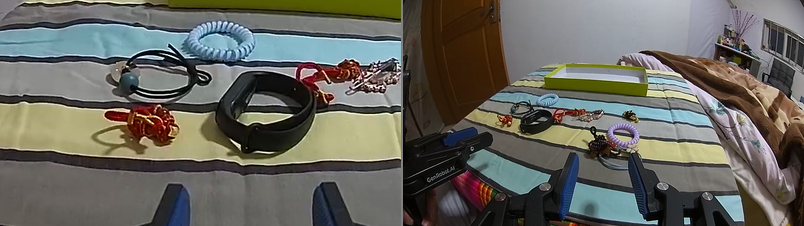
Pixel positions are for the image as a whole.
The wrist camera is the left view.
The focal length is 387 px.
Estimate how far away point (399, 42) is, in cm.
33.8
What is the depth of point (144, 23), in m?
0.322
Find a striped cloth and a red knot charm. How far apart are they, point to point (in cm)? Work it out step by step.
Striped cloth: at (66, 184), depth ≈ 17.8 cm
Red knot charm: at (144, 123), depth ≈ 21.1 cm
Offset across the image ≈ 4.6 cm
Depth offset = 21.1 - 17.8 = 3.3 cm
Distance = √(offset across the image² + depth offset²) = √(4.6² + 3.3²) = 5.7 cm
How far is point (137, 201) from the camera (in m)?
0.176
